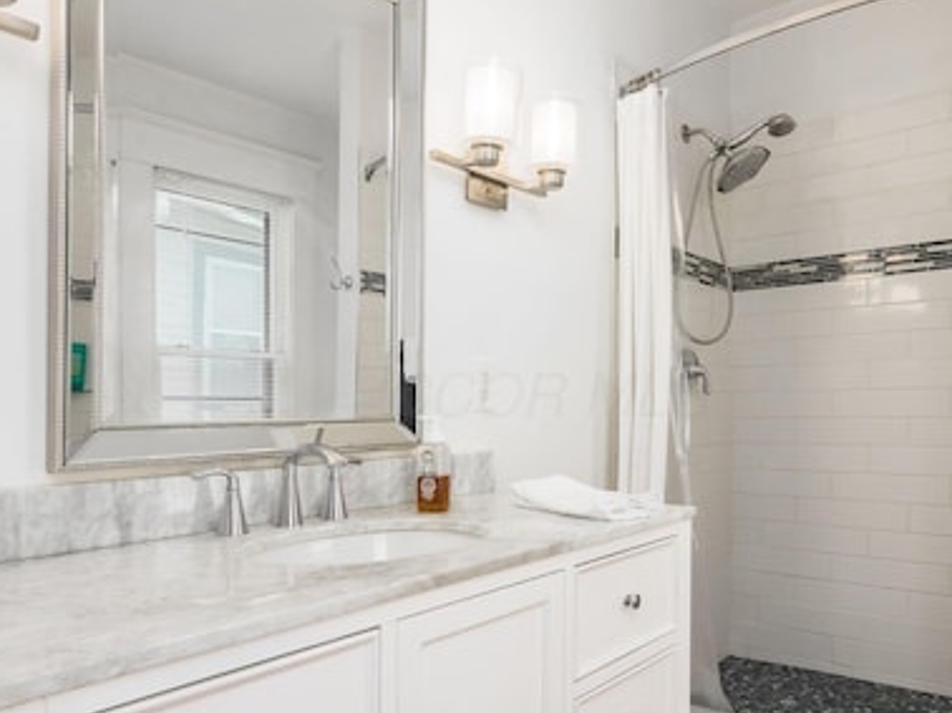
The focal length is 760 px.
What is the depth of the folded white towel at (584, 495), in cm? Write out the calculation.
Opposite edges: (513, 484), (648, 516)
Actual size ≈ 27.3 cm
Size in pixels = sqrt((648 - 513)^2 + (516 - 484)^2) = 139 px
Depth = focal length * actual size / size in pixels = 760 * 27.3 / 139 = 149.3 cm
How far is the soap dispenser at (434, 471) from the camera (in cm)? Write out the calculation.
Opposite edges: (427, 418), (427, 513)
Actual size ≈ 19.0 cm
Size in pixels = 513 - 418 = 95 px
Depth = focal length * actual size / size in pixels = 760 * 19.0 / 95 = 152.0 cm
